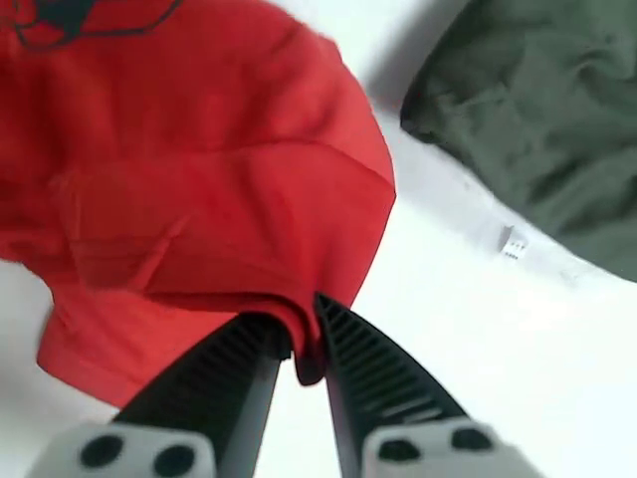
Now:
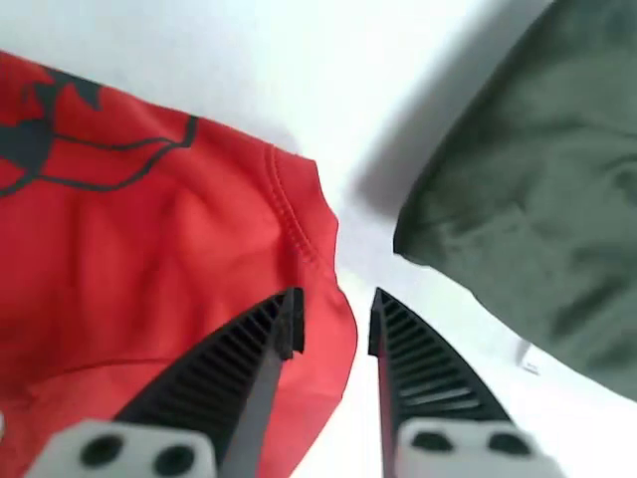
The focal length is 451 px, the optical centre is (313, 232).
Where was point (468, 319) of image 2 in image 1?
[458, 208]
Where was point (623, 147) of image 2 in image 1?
[587, 44]
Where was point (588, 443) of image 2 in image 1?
[562, 328]
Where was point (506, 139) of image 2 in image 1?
[494, 30]
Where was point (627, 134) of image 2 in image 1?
[590, 34]
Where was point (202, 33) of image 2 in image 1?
out of view
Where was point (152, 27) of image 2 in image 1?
out of view
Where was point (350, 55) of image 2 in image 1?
out of view
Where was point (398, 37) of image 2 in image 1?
out of view
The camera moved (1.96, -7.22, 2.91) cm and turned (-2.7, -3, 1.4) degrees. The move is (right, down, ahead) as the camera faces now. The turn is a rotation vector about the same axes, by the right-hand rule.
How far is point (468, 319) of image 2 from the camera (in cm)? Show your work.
Match in image 1: (458, 208)
Lens distortion: small
Without the rotation = (458, 208) rotated by (2.7, 3, -1.4) degrees = (484, 182)
Parallax in y = 182 − 319 = -137 px
Pixels from centre = 182 − 232 = -50 px
Depth = (focal length × move down − pixels from centre × move ahead) ÷ parallax = (451 × (-7.22) − (-50) × 2.91) ÷ (-137) = (-3256.22 − (-145.5)) ÷ (-137) = -3110.72 ÷ (-137) = 22.7 cm
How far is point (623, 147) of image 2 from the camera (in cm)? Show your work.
Match in image 1: (587, 44)
Lens distortion: small
Without the rotation = (587, 44) rotated by (2.7, 3, -1.4) degrees = (622, 4)
Parallax in y = 4 − 147 = -143 px
Pixels from centre = 4 − 232 = -228 px
Depth = (focal length × move down − pixels from centre × move ahead) ÷ parallax = (451 × (-7.22) − (-228) × 2.91) ÷ (-143) = (-3256.22 − (-663.48)) ÷ (-143) = -2592.74 ÷ (-143) = 18.1 cm
